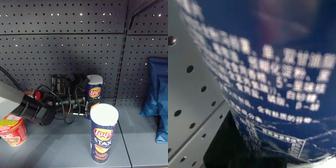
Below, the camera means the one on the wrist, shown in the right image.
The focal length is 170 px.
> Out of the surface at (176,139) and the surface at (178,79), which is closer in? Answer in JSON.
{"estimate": "surface at (178,79)"}
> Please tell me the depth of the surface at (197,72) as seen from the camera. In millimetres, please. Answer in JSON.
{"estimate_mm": 131}
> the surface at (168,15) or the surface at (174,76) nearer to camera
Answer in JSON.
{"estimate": "surface at (168,15)"}
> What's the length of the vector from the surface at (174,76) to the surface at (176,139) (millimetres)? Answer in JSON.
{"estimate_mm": 57}
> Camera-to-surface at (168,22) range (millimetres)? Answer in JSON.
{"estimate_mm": 98}
